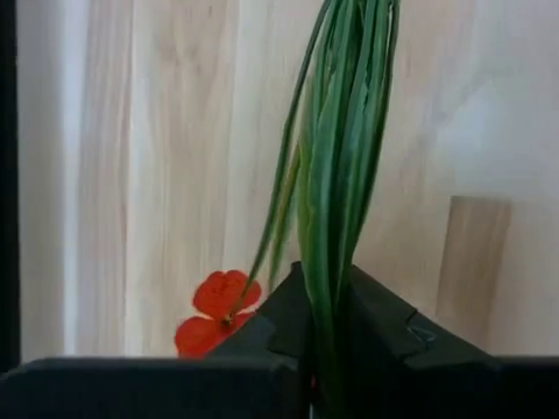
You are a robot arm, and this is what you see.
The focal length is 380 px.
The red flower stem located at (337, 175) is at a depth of 0.090 m.
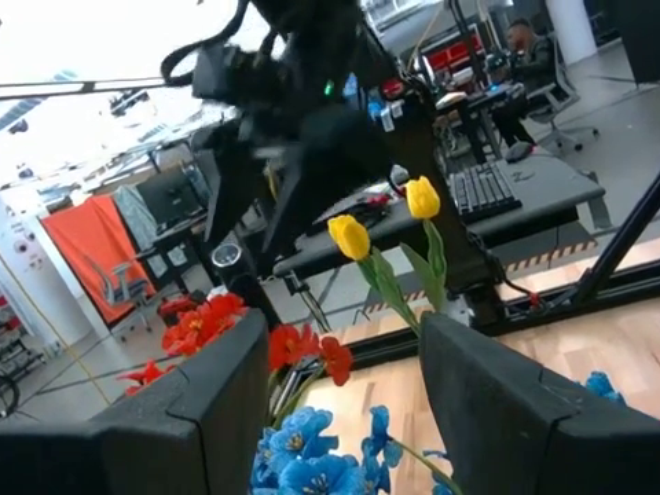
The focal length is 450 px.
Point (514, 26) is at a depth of 4.744 m.
